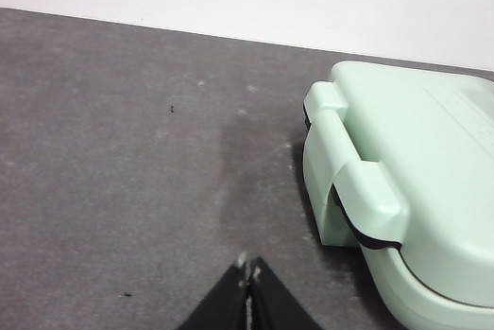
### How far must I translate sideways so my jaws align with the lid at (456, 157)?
Measured left/right from the fingertips, the lid at (456, 157) sits 5.0 in right.

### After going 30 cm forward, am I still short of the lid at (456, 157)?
nope

